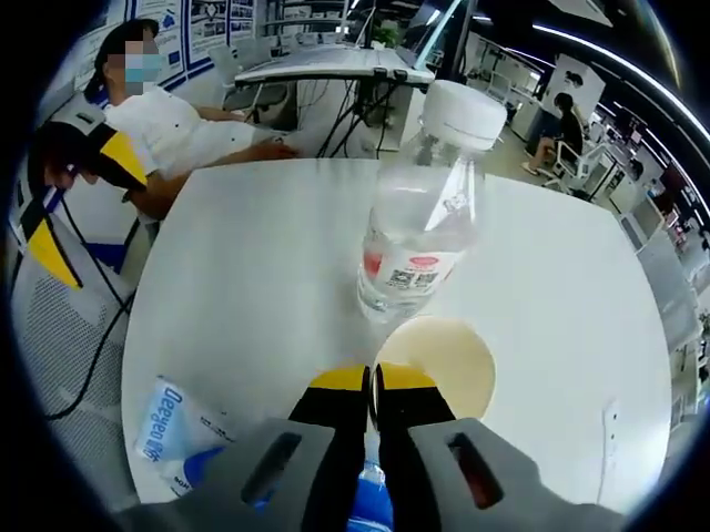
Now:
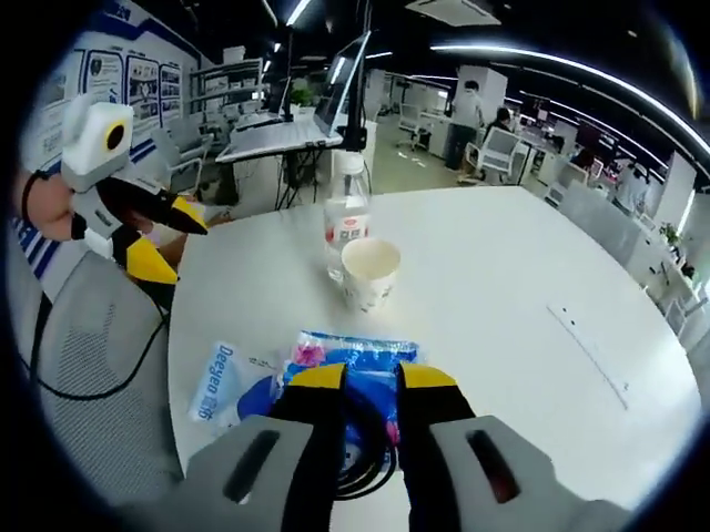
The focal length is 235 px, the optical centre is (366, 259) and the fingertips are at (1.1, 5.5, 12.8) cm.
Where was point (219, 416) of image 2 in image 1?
[165, 462]
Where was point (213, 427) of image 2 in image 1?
[159, 471]
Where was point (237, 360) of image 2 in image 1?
[187, 413]
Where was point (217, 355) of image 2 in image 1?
[162, 400]
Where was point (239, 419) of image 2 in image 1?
[184, 475]
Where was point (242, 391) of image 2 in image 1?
[190, 451]
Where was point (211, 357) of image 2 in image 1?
[154, 400]
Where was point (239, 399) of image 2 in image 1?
[186, 457]
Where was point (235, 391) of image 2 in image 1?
[184, 445]
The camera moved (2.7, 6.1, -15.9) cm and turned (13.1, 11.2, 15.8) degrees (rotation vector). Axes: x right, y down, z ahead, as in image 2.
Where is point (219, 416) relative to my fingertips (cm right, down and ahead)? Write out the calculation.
Same point in image 1: (165, 462)
Lens distortion: too large to triangulate
Depth by eye: about 16.0 cm
Right of the camera: about -14.8 cm
Down from the camera: about 15.8 cm
From the fingertips = (right, down, depth) - fingertips = (-14.8, 15.8, 16.0) - (1.1, 5.5, 12.8) = (-15.9, 10.3, 3.2) cm
Would closing now pinch that exact spot? no
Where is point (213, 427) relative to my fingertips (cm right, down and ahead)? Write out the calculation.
Same point in image 1: (159, 471)
Lens distortion: too large to triangulate
Depth by eye: about 14.8 cm
Right of the camera: about -15.1 cm
Down from the camera: about 16.7 cm
From the fingertips = (right, down, depth) - fingertips = (-15.1, 16.7, 14.8) - (1.1, 5.5, 12.8) = (-16.2, 11.2, 2.0) cm
Would closing now pinch that exact spot? no
